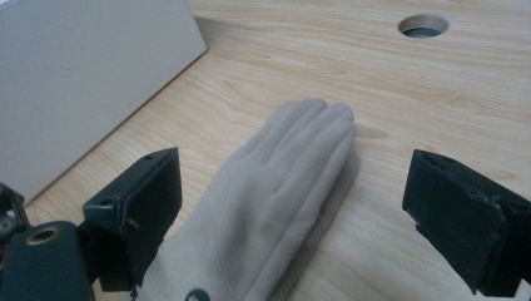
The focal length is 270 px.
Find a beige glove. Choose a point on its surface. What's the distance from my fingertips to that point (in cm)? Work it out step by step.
Where the fingertips would meet: pixel (286, 166), depth ≈ 11.2 cm
Beige glove: pixel (227, 253), depth ≈ 16.4 cm
Ahead = object depth − fingertip depth = 16.4 − 11.2 = 5.2 cm
Right of the fingertips ≈ -3.2 cm
Down from the fingertips ≈ 5.6 cm
Straight-line distance = √(ahead² + right² + down²) = √(5.2² + (-3.2)² + 5.6²) = 8.3 cm
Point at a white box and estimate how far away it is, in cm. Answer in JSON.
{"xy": [93, 53], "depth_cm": 26.8}
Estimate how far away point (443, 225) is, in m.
0.077
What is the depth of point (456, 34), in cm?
28.2
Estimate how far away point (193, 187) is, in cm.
24.0
